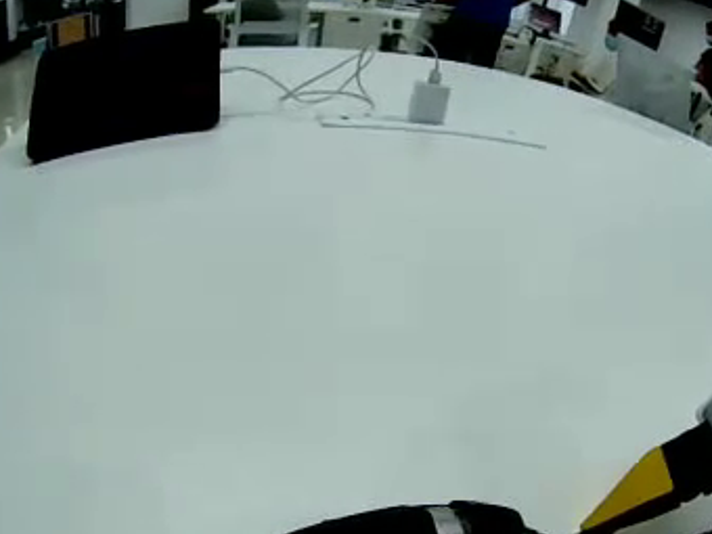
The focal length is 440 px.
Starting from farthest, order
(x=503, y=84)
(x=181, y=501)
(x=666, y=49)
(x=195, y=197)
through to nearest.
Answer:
(x=666, y=49), (x=503, y=84), (x=195, y=197), (x=181, y=501)

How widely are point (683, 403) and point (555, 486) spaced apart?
4.85 inches

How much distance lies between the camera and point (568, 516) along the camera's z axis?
0.497 ft

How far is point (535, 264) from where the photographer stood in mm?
306

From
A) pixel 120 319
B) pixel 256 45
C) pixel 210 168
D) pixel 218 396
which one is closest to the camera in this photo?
pixel 218 396

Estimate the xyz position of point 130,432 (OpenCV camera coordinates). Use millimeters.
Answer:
(-101, 66, 169)

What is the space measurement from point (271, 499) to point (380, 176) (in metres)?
0.295

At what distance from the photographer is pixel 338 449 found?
17.4 cm

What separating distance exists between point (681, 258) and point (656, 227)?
0.194 ft

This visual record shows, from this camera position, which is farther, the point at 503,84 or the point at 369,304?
the point at 503,84

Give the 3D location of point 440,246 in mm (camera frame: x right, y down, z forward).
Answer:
(58, -15, 308)

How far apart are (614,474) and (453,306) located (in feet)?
0.429

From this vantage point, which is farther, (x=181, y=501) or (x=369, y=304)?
(x=369, y=304)

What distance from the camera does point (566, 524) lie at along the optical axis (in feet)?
0.486

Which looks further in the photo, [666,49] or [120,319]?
[666,49]

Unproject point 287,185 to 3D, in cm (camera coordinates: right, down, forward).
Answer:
(-5.6, -6.7, 35.9)

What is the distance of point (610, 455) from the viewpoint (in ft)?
0.585

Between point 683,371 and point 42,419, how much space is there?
37.5 cm

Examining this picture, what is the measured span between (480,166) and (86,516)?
0.440m

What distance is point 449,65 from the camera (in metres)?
0.982

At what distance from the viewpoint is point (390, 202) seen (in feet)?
1.153

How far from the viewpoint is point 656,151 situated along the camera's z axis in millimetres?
759

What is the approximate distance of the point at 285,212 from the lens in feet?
1.058
